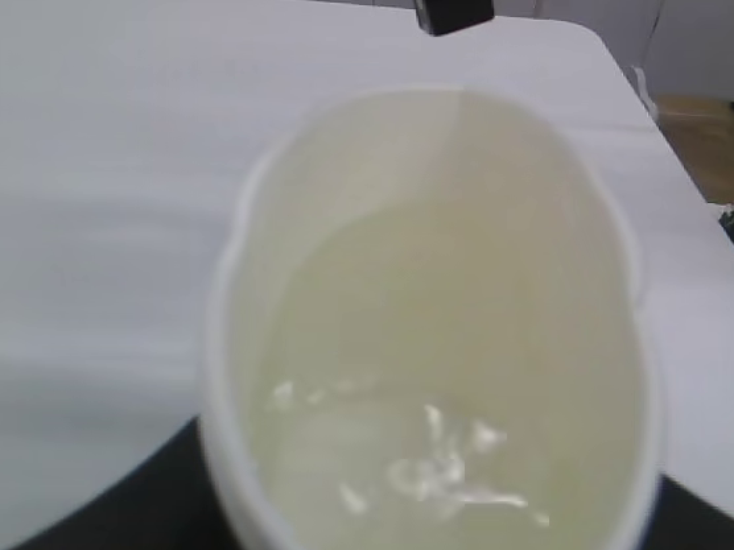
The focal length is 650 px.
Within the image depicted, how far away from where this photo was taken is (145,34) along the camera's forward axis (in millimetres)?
400

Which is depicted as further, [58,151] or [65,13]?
[65,13]

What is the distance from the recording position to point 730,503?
187mm

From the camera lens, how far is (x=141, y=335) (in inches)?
8.67

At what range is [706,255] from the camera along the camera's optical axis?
0.889 feet

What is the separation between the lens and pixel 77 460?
18.5cm

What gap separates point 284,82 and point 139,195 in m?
0.13

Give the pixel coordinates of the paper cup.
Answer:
(433, 350)

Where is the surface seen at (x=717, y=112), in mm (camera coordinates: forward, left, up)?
(2052, -1120, 520)

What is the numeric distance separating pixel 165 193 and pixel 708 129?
6.838ft

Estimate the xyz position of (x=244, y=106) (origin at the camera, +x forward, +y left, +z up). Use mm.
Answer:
(342, 65, 89)

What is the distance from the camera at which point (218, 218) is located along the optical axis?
270 mm

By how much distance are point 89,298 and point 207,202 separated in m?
0.07

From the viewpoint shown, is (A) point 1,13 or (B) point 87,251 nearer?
(B) point 87,251

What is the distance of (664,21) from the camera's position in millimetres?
1775

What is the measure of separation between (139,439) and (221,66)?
0.25 metres

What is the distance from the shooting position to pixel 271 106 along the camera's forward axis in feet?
1.13
